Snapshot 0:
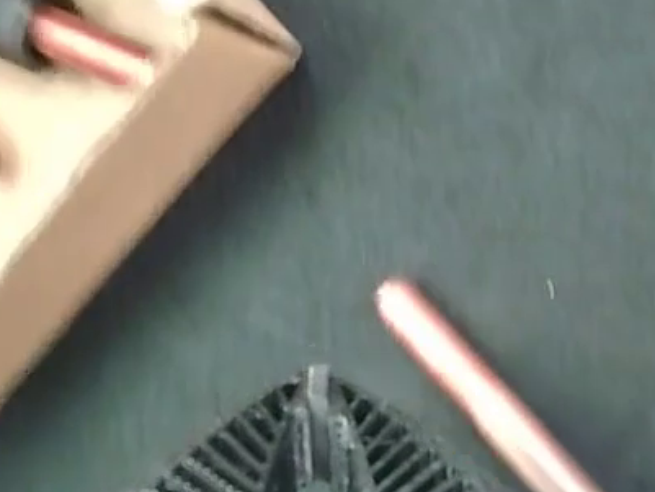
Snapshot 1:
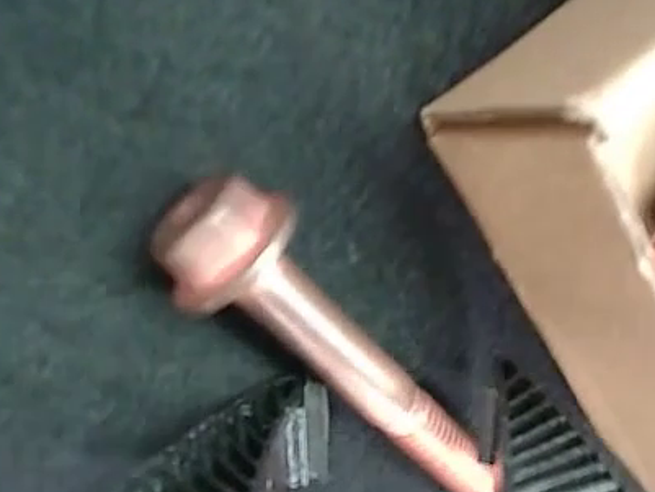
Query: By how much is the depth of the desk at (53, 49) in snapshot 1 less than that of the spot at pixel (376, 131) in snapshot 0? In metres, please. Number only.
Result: 0.030
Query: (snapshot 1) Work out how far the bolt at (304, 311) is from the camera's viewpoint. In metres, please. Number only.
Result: 0.117
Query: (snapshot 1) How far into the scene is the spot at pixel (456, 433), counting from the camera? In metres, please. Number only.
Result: 0.144
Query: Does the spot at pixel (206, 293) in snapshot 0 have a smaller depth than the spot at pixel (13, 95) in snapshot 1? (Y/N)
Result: N.
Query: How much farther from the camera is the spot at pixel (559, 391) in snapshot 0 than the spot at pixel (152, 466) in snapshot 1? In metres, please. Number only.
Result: 0.038
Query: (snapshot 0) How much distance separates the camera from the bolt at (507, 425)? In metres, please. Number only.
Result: 0.128
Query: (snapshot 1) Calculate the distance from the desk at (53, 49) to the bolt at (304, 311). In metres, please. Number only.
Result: 0.051
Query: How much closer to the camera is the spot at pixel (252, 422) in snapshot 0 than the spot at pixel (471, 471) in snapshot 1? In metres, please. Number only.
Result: 0.032
